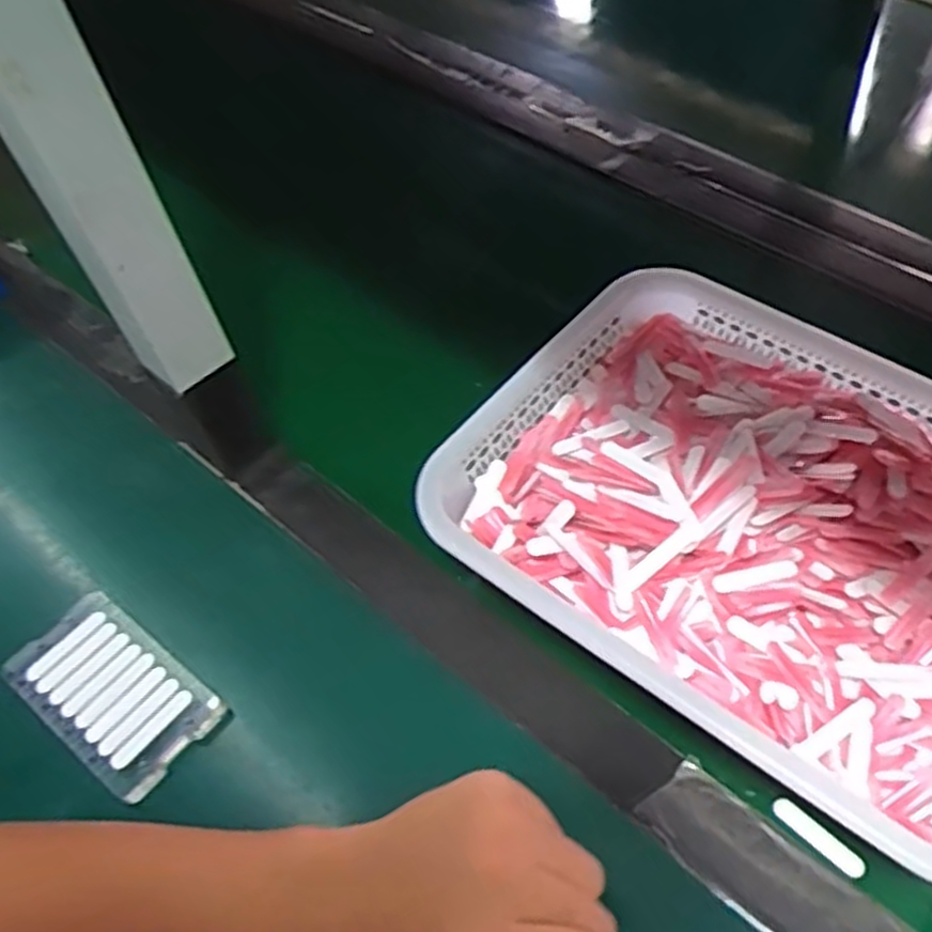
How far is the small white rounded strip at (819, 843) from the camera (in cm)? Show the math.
Endpoints: (773, 801), (864, 875)
Actual size ~ 6.2 cm
Apparent size = sqrt((864 - 773)**2 + (875 - 801)**2) = 117 px
Focal length ~ 840 px
Distance from the camera = focal length * actual size / apparent size = 840 * 6.2 / 117 = 44.5 cm
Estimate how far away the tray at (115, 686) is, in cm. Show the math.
Endpoints: (29, 642), (164, 777)
Actual size ~ 11.0 cm
Apparent size = sqrt((164 - 29)**2 + (777 - 642)**2) = 191 px
Distance from the camera = focal length * actual size / apparent size = 840 * 11.0 / 191 = 48.4 cm
